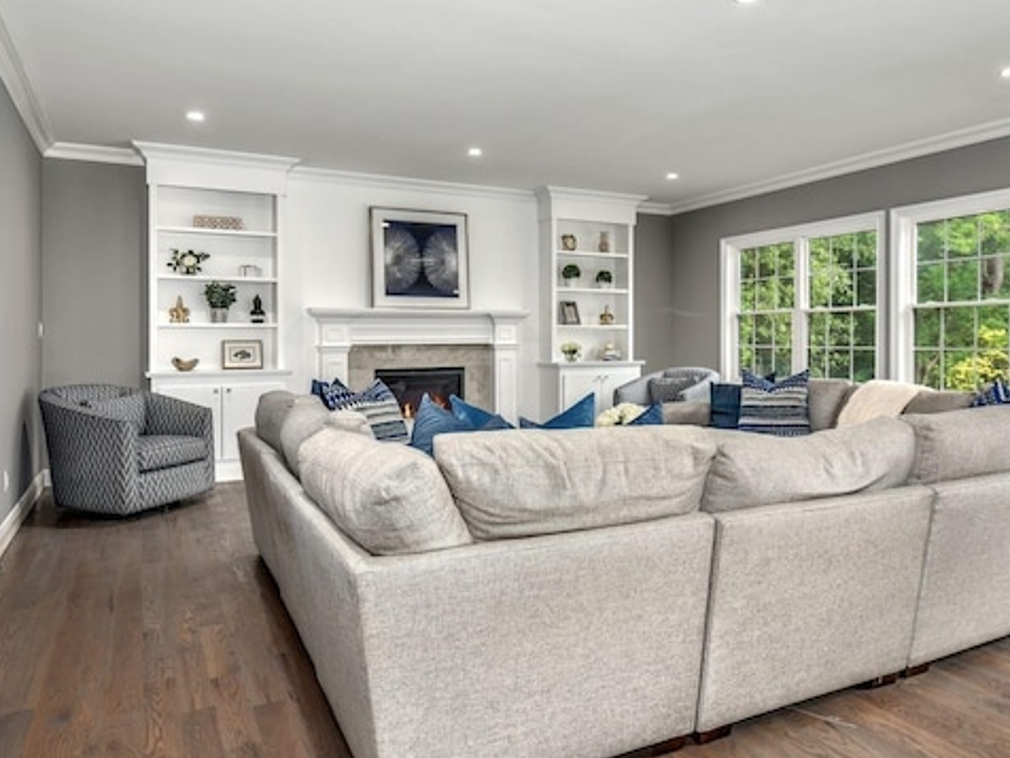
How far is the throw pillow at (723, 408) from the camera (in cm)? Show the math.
Opposite edges: (725, 382), (725, 429)
Physical size ≈ 33.1 cm
Size in pixels = 429 - 382 = 47 px
Focal length ≈ 800 px
Depth = focal length * physical size / size in pixels = 800 * 33.1 / 47 = 563.4 cm
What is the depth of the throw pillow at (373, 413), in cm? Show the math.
Opposite edges: (327, 388), (408, 438)
Physical size ≈ 41.9 cm
Size in pixels = sqrt((408 - 327)^2 + (438 - 388)^2) = 95 px
Depth = focal length * physical size / size in pixels = 800 * 41.9 / 95 = 352.8 cm
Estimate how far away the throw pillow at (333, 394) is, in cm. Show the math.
Opposite edges: (314, 378), (348, 407)
Physical size ≈ 20.5 cm
Size in pixels = sqrt((348 - 314)^2 + (407 - 378)^2) = 45 px
Depth = focal length * physical size / size in pixels = 800 * 20.5 / 45 = 364.4 cm
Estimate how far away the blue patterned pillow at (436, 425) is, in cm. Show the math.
Opposite edges: (419, 401), (469, 430)
Physical size ≈ 19.1 cm
Size in pixels = sqrt((469 - 419)^2 + (430 - 401)^2) = 58 px
Depth = focal length * physical size / size in pixels = 800 * 19.1 / 58 = 263.4 cm
